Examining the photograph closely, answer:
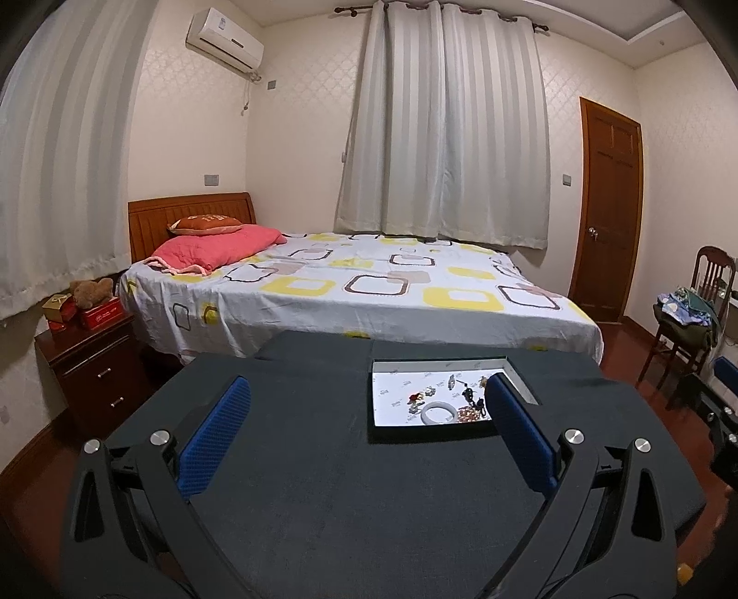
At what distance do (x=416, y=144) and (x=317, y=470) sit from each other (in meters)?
2.10

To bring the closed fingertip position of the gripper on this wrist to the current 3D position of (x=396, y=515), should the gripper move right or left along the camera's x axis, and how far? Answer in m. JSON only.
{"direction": "right", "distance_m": 0.038}

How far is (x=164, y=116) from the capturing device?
45.43 inches

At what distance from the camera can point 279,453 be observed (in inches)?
15.45

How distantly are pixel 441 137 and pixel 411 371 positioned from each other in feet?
6.05

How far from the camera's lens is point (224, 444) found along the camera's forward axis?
0.291 ft

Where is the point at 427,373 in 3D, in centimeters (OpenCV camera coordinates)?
(13.3, 17.0, 61.8)

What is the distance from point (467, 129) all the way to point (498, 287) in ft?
4.68

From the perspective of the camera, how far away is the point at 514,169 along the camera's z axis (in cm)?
179.2

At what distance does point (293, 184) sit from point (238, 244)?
3.288 feet

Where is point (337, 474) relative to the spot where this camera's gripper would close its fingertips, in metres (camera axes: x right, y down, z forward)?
(-0.045, 0.228, 0.232)

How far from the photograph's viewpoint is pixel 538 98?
1.54 metres

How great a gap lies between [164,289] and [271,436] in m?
0.91

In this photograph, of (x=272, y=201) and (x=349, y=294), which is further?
(x=272, y=201)

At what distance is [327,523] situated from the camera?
11.07 inches

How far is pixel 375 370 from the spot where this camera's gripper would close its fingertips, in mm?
505

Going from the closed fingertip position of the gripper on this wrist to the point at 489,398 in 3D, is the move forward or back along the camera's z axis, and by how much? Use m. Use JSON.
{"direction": "back", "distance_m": 0.020}

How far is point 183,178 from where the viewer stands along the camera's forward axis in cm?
150.3

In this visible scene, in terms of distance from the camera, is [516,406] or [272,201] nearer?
[516,406]

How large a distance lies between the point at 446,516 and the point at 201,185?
7.315 ft

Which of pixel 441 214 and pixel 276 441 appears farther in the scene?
pixel 441 214

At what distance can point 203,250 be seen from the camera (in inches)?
47.85

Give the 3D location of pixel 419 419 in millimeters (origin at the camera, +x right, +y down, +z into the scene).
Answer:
(94, 221, 479)

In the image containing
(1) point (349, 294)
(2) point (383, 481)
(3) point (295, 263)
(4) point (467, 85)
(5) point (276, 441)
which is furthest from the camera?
(4) point (467, 85)

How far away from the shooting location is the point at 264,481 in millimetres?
336

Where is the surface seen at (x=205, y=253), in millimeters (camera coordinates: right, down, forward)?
(-790, -218, 1205)

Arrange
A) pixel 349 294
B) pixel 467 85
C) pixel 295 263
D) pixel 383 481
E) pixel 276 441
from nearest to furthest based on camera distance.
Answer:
1. pixel 383 481
2. pixel 276 441
3. pixel 349 294
4. pixel 295 263
5. pixel 467 85
